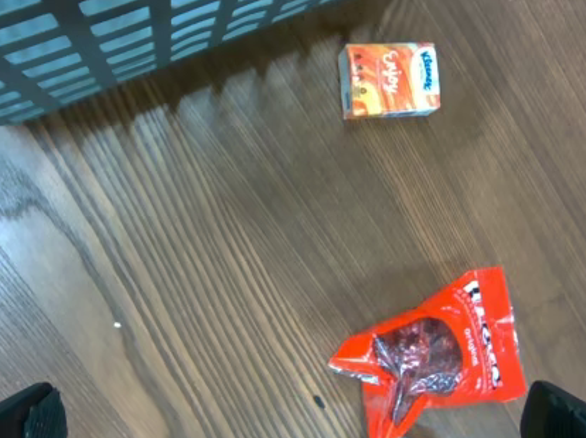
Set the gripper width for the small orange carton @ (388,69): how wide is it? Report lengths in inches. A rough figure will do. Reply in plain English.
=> The estimated width of the small orange carton @ (388,69) is 2 in.
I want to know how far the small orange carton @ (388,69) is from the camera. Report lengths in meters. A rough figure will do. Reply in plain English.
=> From the lens, the small orange carton @ (388,69) is about 0.35 m away.
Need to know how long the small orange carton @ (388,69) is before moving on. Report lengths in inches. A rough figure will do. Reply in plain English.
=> Judging from the image, the small orange carton @ (388,69) is about 3 in long.
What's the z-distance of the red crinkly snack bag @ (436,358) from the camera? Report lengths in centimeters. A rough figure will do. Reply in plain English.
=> The red crinkly snack bag @ (436,358) sits 34 cm from the camera.
